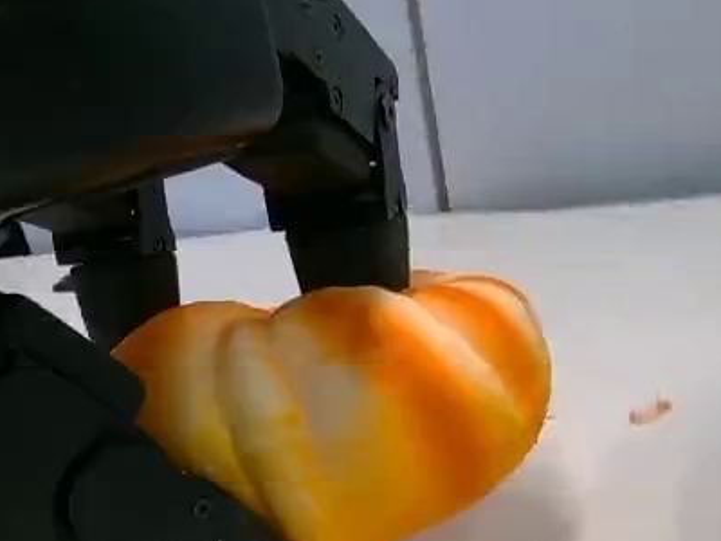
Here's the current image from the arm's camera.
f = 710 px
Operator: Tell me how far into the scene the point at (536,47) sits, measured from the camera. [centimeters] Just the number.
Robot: 39.3
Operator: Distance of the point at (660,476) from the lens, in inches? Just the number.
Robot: 7.5
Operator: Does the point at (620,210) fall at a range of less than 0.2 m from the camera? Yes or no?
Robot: No.
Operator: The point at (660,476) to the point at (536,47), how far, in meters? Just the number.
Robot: 0.267
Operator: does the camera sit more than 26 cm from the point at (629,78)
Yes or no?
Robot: Yes.
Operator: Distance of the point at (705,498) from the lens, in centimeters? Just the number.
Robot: 18.0
